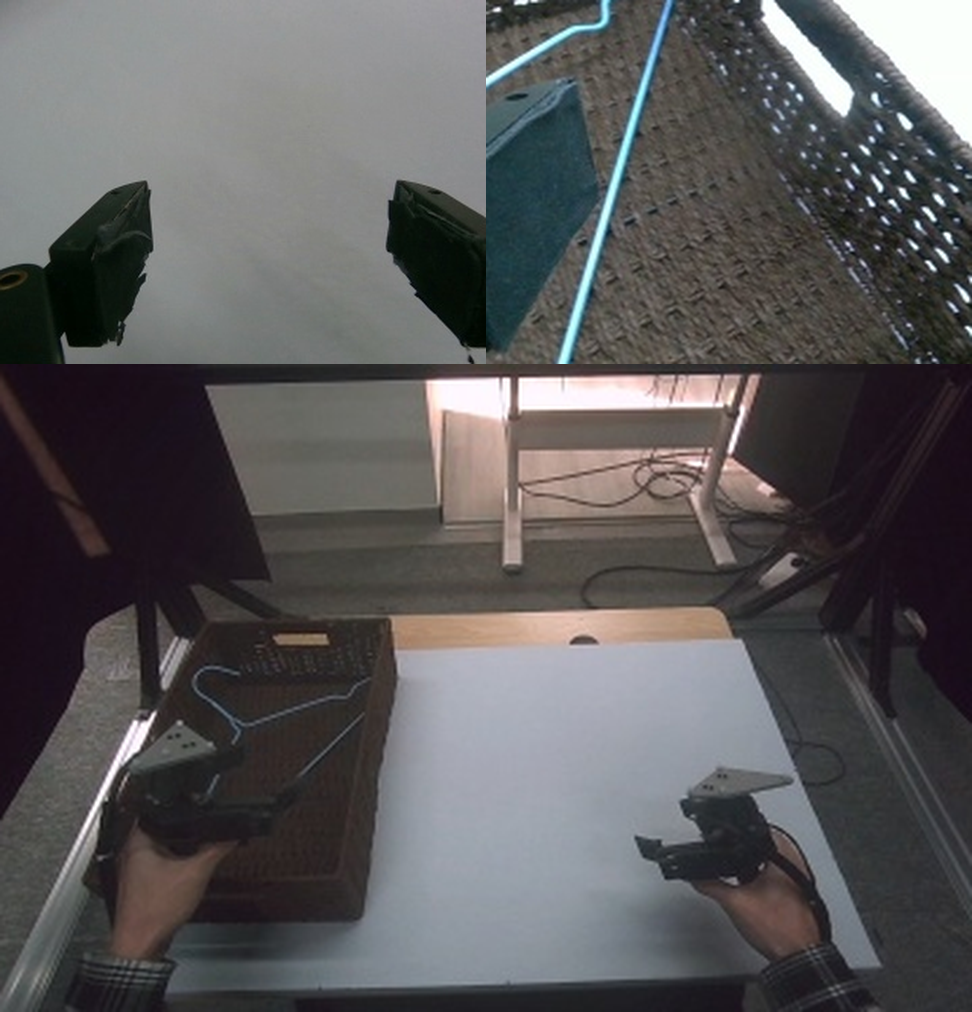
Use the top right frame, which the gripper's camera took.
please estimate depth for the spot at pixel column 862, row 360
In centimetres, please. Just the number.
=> 23.4
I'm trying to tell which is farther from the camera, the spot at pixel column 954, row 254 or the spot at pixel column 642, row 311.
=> spot at pixel column 642, row 311
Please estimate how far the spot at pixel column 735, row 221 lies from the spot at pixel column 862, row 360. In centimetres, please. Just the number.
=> 9.3
